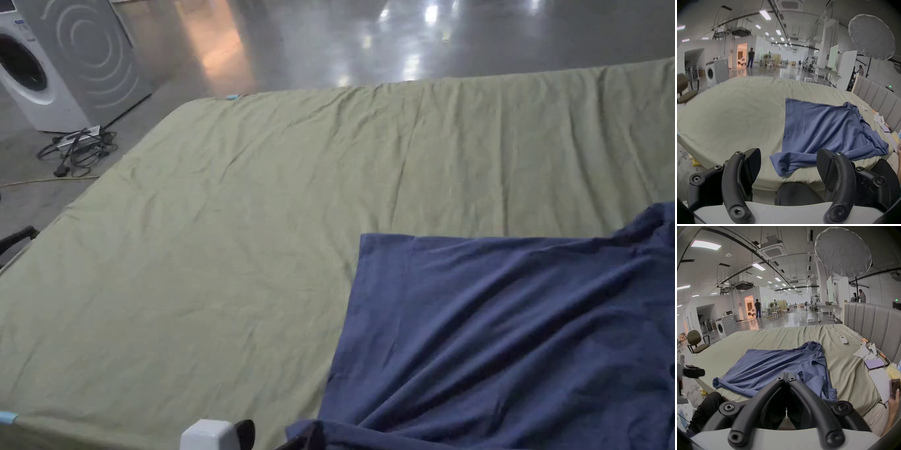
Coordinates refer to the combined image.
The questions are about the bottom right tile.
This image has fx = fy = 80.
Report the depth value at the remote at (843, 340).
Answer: It's about 25.0 inches away.
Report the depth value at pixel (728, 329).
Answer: It's about 92.5 inches away.
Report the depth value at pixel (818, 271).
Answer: It's about 174.1 inches away.
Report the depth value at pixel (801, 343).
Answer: It's about 27.7 inches away.
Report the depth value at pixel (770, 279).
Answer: It's about 248.7 inches away.
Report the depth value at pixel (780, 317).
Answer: It's about 208.6 inches away.
